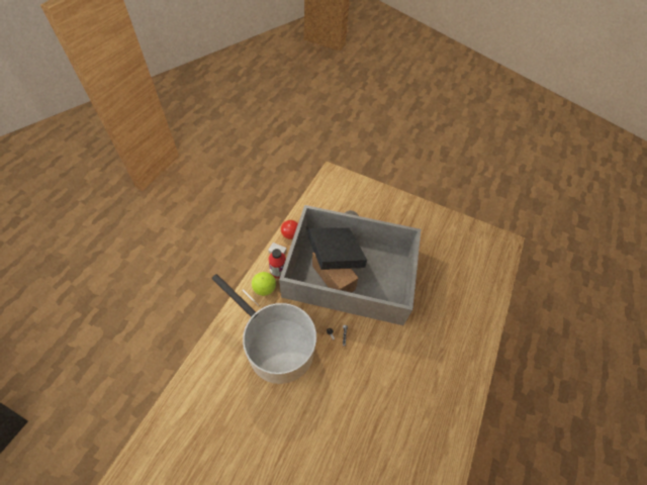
What is the depth value of the box at (337,249)?
Answer: Roughly 1.2 meters.
Which is the far one, the spot at (514,305) or the bottle at (276,263)?
Answer: It's the spot at (514,305).
I'd like to know which is nearer the camera: the spot at (252,250) or the spot at (305,274).
Answer: I'd say the spot at (305,274).
Where along the depth axis is the pot at (276,338), counting from the camera?
Answer: Around 1.2 meters.
how much behind the spot at (242,435) is the spot at (443,235)
Answer: 0.4 meters farther.
